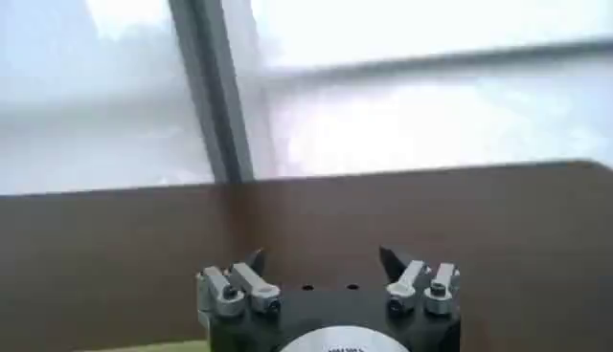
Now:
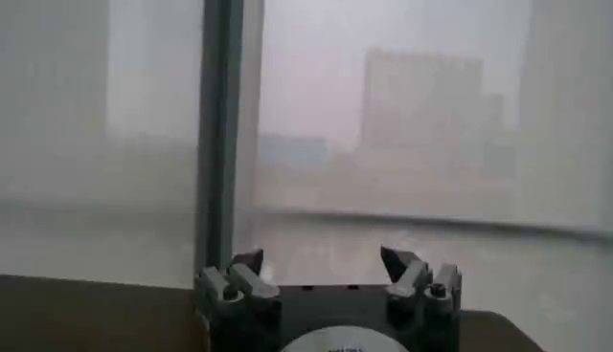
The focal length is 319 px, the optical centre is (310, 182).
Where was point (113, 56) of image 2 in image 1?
out of view
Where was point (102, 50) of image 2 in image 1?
out of view
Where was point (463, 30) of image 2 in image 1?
out of view
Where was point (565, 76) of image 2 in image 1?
out of view
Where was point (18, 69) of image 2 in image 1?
out of view
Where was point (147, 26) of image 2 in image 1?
out of view
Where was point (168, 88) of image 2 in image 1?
out of view
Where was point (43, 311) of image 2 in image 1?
[80, 256]
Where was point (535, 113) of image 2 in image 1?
out of view
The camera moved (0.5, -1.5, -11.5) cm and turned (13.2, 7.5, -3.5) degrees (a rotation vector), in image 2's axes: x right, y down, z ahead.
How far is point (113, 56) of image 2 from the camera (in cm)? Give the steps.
Same point in image 1: out of view, so can't triangulate
Estimated depth: about 80.8 cm
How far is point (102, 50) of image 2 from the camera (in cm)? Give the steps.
Same point in image 1: out of view, so can't triangulate
Estimated depth: about 80.6 cm
